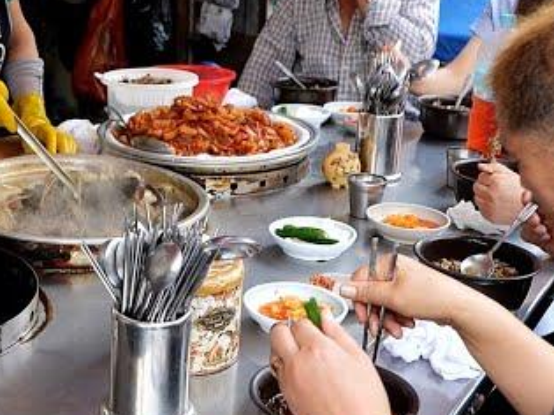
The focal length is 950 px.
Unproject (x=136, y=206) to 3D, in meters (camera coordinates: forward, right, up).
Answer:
(2.11, -0.32, 0.00)

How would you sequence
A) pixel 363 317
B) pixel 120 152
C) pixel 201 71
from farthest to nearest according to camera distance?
pixel 201 71 > pixel 120 152 > pixel 363 317

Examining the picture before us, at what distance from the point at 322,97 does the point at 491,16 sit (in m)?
1.04

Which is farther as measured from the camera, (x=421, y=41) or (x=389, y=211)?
(x=421, y=41)

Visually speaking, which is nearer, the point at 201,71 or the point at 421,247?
the point at 421,247

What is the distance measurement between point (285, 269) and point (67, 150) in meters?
0.85

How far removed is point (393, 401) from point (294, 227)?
0.84 metres

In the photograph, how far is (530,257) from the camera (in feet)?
7.68

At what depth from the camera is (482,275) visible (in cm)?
230

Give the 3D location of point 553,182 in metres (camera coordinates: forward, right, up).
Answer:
(2.00, 0.57, 0.05)

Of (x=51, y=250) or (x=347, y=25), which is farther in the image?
(x=347, y=25)

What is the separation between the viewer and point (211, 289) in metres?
1.74

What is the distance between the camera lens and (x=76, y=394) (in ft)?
5.70

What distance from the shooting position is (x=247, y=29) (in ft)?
20.5

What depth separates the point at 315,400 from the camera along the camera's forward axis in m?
1.48

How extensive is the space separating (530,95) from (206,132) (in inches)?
45.1

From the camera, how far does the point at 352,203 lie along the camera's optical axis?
272 centimetres

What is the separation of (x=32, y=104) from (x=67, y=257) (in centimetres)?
95

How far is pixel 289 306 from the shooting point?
6.81 ft

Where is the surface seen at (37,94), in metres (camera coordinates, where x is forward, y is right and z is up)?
(3.34, -0.86, 0.41)

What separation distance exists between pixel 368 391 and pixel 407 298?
37cm

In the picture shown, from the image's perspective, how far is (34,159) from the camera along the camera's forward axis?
2567 millimetres

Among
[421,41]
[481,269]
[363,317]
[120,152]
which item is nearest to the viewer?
[363,317]
